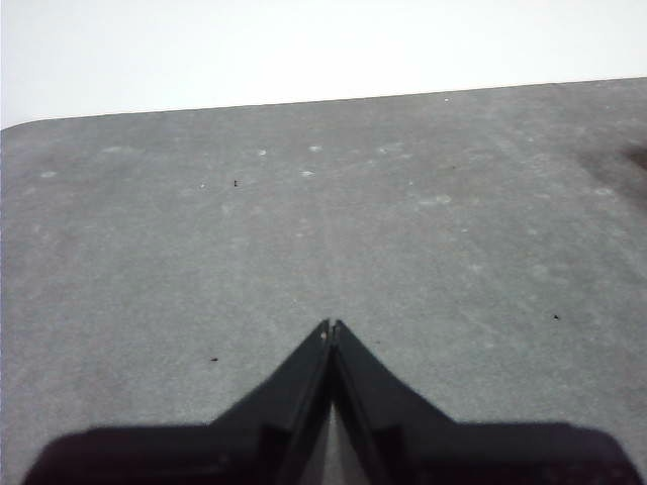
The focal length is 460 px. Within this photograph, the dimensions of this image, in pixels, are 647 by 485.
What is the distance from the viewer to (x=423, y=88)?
71.4cm

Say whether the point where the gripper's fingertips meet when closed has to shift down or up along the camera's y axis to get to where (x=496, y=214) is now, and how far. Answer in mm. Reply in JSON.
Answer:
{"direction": "up", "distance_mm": 52}

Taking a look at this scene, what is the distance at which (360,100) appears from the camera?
69.6cm

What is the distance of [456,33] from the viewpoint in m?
0.675

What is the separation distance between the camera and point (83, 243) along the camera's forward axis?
38.3cm

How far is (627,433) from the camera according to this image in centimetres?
22.6

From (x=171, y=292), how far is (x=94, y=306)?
50 millimetres

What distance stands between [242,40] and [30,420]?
0.548 m

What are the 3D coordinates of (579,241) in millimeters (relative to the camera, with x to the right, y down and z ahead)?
(197, -1, 366)

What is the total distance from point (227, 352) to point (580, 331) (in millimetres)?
216

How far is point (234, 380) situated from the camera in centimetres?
25.9

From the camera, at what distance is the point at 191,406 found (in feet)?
0.804

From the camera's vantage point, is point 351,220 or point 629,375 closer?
point 629,375

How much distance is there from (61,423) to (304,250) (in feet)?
0.644

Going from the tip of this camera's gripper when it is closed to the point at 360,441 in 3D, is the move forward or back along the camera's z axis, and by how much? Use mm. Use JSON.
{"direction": "back", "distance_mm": 48}

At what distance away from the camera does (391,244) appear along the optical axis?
0.372 meters

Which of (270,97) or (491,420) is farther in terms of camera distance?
(270,97)

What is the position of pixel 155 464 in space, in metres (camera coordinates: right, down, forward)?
(-0.020, 0.025, 0.052)

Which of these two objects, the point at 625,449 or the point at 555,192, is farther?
the point at 555,192

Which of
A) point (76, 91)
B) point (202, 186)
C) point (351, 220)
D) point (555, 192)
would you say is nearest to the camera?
point (351, 220)

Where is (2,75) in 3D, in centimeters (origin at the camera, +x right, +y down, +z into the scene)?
(-44.3, -22.7, 61.7)

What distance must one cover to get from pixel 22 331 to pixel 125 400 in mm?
102

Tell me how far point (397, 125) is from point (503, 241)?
0.281 metres

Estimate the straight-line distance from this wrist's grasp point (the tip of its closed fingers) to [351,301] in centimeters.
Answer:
18.2

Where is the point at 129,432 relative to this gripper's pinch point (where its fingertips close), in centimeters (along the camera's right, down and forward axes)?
(-2.5, -0.4, -7.6)

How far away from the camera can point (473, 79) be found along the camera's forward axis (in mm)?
718

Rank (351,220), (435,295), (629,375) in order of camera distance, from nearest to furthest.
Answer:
(629,375) < (435,295) < (351,220)
